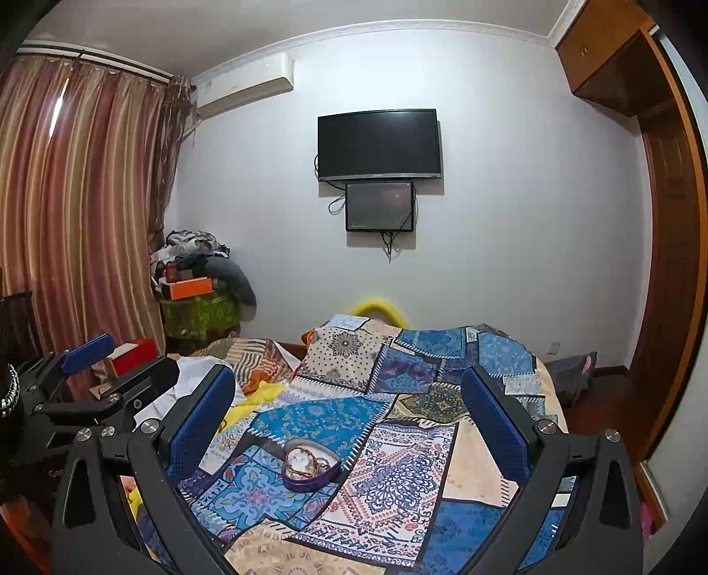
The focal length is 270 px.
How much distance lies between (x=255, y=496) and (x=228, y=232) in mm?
1880

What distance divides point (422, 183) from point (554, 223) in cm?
86.7

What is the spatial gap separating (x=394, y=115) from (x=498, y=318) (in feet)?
4.506

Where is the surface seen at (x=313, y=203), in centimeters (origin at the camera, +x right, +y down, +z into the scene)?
(-19.6, -56.3, 166.1)

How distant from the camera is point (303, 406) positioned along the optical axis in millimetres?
551

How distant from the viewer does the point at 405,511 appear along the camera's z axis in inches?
10.43

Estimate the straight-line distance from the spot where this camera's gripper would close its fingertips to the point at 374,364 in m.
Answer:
0.712

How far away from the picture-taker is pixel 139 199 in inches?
58.96

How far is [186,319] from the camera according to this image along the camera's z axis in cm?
154.6

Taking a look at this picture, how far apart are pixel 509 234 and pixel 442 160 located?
23.01 inches

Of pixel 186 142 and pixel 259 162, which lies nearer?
pixel 259 162

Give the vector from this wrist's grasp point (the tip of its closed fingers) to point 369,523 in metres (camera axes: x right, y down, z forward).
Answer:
(0.029, 0.251, 0.122)

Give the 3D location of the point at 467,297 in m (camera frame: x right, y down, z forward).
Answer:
(0.733, 0.030, 1.531)

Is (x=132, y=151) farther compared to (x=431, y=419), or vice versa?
(x=132, y=151)

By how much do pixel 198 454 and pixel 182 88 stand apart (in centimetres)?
271.9

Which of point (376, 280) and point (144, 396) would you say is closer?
point (144, 396)

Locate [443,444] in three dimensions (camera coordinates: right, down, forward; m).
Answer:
(0.166, 0.256, 0.388)

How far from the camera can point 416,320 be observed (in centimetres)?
165.0

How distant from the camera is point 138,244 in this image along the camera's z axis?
1.507m

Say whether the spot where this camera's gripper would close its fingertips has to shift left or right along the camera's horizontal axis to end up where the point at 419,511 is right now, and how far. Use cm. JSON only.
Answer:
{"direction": "right", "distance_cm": 9.6}

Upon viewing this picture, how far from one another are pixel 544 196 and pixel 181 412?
5.986 feet

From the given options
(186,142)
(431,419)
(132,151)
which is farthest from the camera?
(186,142)

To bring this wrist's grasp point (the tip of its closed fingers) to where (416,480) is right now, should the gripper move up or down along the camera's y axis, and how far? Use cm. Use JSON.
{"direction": "down", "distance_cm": 23.3}

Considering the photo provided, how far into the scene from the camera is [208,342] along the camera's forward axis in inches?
57.71

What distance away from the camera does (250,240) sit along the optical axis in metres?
1.836

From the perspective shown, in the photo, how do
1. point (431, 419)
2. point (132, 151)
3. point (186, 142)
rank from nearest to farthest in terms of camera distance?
1. point (431, 419)
2. point (132, 151)
3. point (186, 142)

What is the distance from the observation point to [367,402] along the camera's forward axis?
62.6 cm
